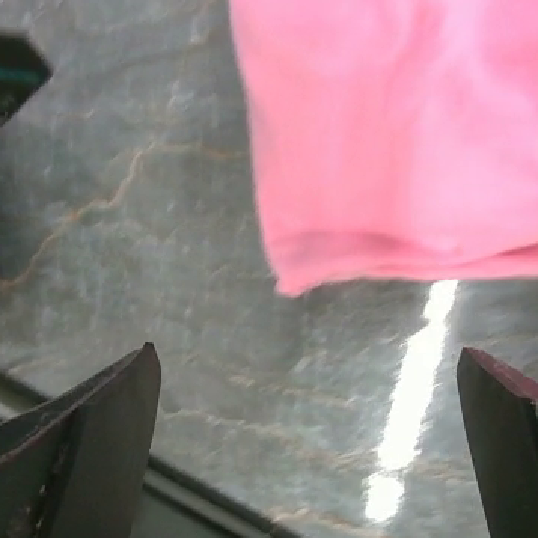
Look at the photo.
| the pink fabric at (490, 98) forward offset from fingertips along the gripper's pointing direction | 0.120 m |
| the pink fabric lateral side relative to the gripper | right |
